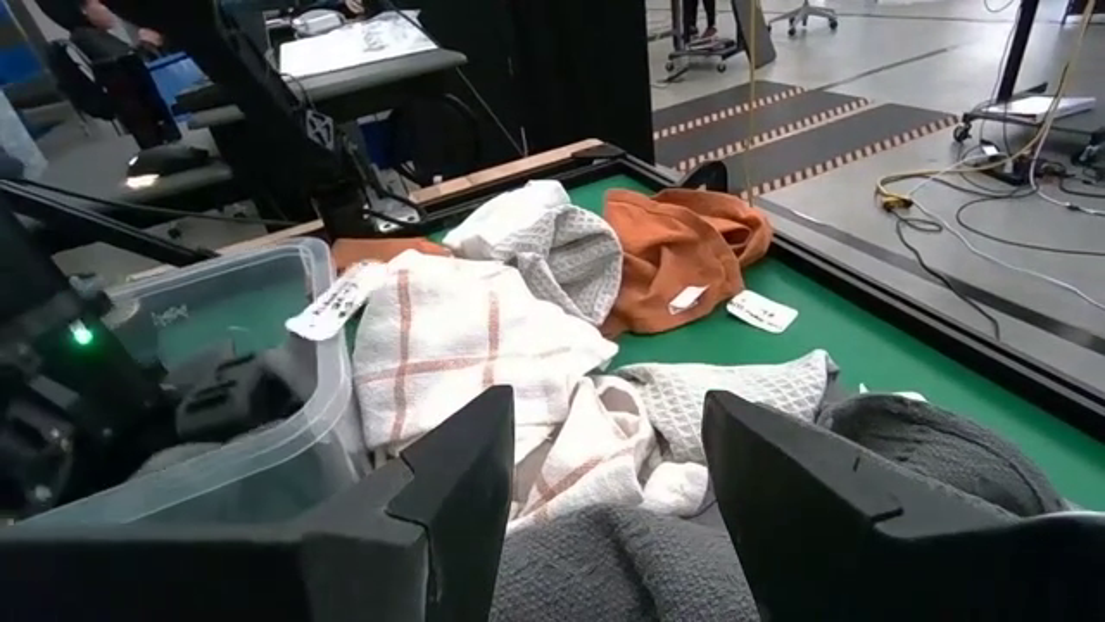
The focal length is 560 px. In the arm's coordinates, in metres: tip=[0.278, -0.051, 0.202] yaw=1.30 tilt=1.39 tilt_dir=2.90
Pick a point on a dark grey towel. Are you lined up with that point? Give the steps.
Dark grey towel: pixel (615, 564)
Going straight down, the gripper lands at: (644, 599)
Gap right in the image ≈ -0.007 m
Gap up in the image ≈ 0.018 m
Image right, in the arm's axes = (cos(yaw), sin(yaw)) = (cos(1.30), sin(1.30)) = (0.267, 0.964)
Image up, in the arm's axes = (-sin(yaw), cos(yaw)) = (-0.964, 0.267)
Move = gap right × image right + gap up × image up = -0.007 × (0.267, 0.964) + 0.018 × (-0.964, 0.267) = (-0.019, -0.002) m
New position = tip + move = (0.278, -0.051) + (-0.019, -0.002) = (0.259, -0.053) m
Distance to move = √((-0.019)² + (-0.002)²) = 0.019 m
Lined up (within 0.02 m)? 0.019 < 0.02, so yes
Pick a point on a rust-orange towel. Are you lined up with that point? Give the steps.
Rust-orange towel: pixel (693, 232)
Going straight down, the gripper lands at: (644, 599)
Gap right in the image ≈ 0.080 m
Gap up in the image ≈ 0.369 m
Image right, in the arm's axes = (cos(yaw), sin(yaw)) = (cos(1.30), sin(1.30)) = (0.267, 0.964)
Image up, in the arm's axes = (-sin(yaw), cos(yaw)) = (-0.964, 0.267)
Move = gap right × image right + gap up × image up = 0.080 × (0.267, 0.964) + 0.369 × (-0.964, 0.267) = (-0.334, 0.176) m
New position = tip + move = (0.278, -0.051) + (-0.334, 0.176) = (-0.056, 0.125) m
Distance to move = √((-0.334)² + 0.176²) = 0.378 m
Lined up (within 0.02 m)? 0.378 ≥ 0.02, so no
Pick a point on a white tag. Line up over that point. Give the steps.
White tag: pixel (750, 308)
Going straight down, the gripper lands at: (644, 599)
Gap right in the image ≈ 0.116 m
Gap up in the image ≈ 0.320 m
Image right, in the arm's axes = (cos(yaw), sin(yaw)) = (cos(1.30), sin(1.30)) = (0.267, 0.964)
Image up, in the arm's axes = (-sin(yaw), cos(yaw)) = (-0.964, 0.267)
Move = gap right × image right + gap up × image up = 0.116 × (0.267, 0.964) + 0.320 × (-0.964, 0.267) = (-0.278, 0.197) m
New position = tip + move = (0.278, -0.051) + (-0.278, 0.197) = (0.000, 0.146) m
Distance to move = √((-0.278)² + 0.197²) = 0.341 m
Lined up before moving (within 0.02 m)? 0.341 ≥ 0.02, so no
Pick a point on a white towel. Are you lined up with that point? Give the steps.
White towel: pixel (527, 230)
Going straight down, the gripper lands at: (644, 599)
Gap right in the image ≈ -0.057 m
Gap up in the image ≈ 0.341 m
Image right, in the arm's axes = (cos(yaw), sin(yaw)) = (cos(1.30), sin(1.30)) = (0.267, 0.964)
Image up, in the arm's axes = (-sin(yaw), cos(yaw)) = (-0.964, 0.267)
Move = gap right × image right + gap up × image up = -0.057 × (0.267, 0.964) + 0.341 × (-0.964, 0.267) = (-0.344, 0.036) m
New position = tip + move = (0.278, -0.051) + (-0.344, 0.036) = (-0.066, -0.015) m
Distance to move = √((-0.344)² + 0.036²) = 0.346 m
Lined up (within 0.02 m)? 0.346 ≥ 0.02, so no
